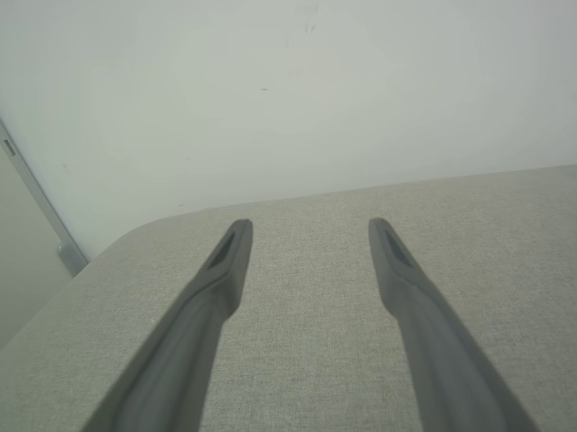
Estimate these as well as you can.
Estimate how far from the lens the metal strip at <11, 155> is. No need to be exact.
~28 in.

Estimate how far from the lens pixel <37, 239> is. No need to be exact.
~30 in.

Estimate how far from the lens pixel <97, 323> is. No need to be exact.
~13 in.

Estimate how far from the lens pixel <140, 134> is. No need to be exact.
~27 in.

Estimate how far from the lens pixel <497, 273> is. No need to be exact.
~10 in.

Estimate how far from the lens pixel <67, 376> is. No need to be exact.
~11 in.

